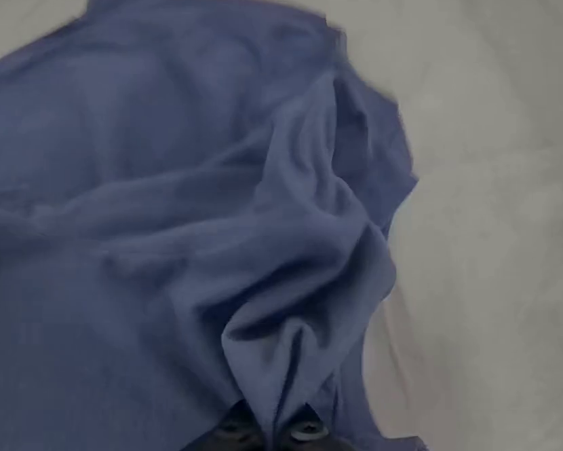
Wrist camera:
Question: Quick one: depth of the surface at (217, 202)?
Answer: about 17.6 cm

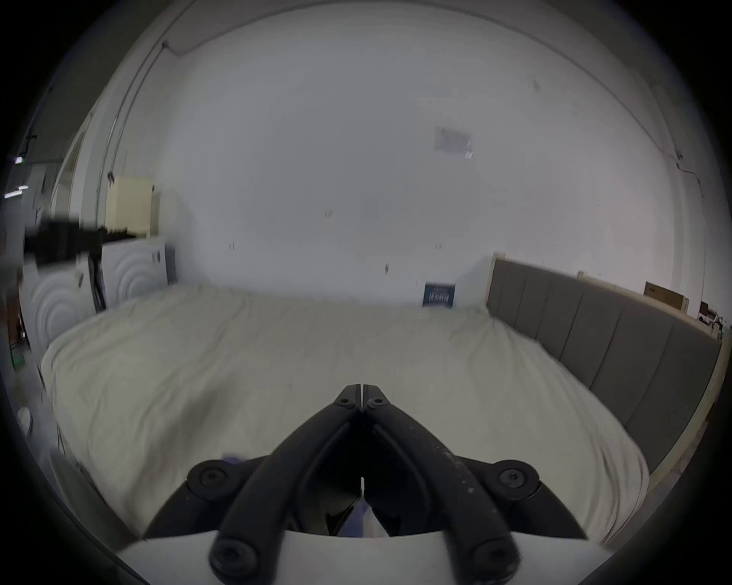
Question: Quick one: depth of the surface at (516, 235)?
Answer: about 107.4 cm

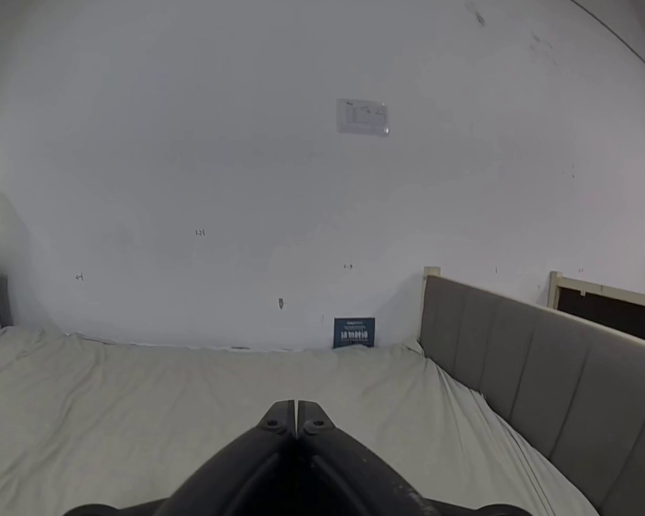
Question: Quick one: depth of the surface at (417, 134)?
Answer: about 122.7 cm

